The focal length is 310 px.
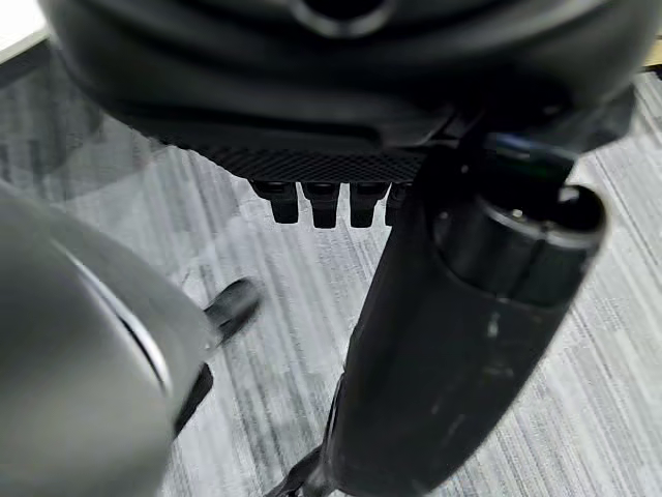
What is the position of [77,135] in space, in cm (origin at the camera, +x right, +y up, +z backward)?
(-55.8, 26.1, -65.7)

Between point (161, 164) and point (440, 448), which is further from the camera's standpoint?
point (161, 164)

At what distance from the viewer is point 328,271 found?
0.666 metres

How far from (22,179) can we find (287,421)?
2.280 ft

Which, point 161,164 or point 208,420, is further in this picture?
point 161,164

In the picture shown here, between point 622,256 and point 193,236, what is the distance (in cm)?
103.9

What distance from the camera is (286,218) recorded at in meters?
0.167

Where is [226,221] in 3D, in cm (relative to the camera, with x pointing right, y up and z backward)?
(-24.9, 8.2, -65.8)

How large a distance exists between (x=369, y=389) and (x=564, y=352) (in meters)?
0.825

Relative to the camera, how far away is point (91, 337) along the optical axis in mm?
179

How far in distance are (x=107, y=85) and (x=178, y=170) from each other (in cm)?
71.7

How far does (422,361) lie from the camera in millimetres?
57

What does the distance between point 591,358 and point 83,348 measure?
2.962 ft

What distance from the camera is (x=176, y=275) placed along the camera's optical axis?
610mm

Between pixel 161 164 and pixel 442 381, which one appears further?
pixel 161 164

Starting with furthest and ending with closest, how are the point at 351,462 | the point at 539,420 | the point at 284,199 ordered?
the point at 539,420 → the point at 284,199 → the point at 351,462

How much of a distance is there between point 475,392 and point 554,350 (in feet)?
2.645

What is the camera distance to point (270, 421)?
57.3 centimetres

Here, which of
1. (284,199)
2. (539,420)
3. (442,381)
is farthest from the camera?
(539,420)

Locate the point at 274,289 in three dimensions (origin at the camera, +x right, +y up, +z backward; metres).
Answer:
(-0.143, -0.058, -0.635)

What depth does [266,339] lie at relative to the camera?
1.993 feet

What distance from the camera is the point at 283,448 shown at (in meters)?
0.566

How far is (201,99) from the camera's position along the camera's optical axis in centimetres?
5.1
